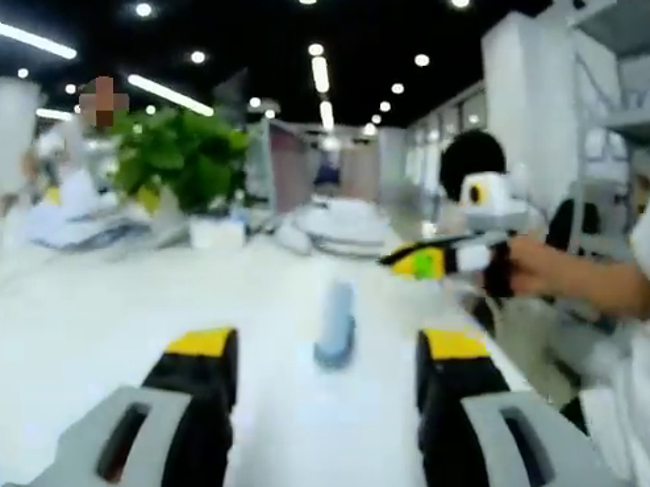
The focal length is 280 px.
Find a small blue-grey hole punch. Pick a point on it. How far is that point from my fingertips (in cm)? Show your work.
Where the fingertips would meet: pixel (331, 312), depth: about 12.4 cm
Small blue-grey hole punch: pixel (336, 323), depth: about 18.6 cm
Ahead = object depth - fingertip depth = 18.6 - 12.4 = 6.2 cm
Right of the fingertips: about 0.2 cm
Down from the fingertips: about 3.4 cm
Straight-line distance = sqrt(ahead^2 + right^2 + down^2) = sqrt(6.2^2 + 0.2^2 + 3.4^2) = 7.1 cm
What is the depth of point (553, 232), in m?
1.319
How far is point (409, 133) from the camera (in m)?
6.436
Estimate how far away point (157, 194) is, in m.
0.442
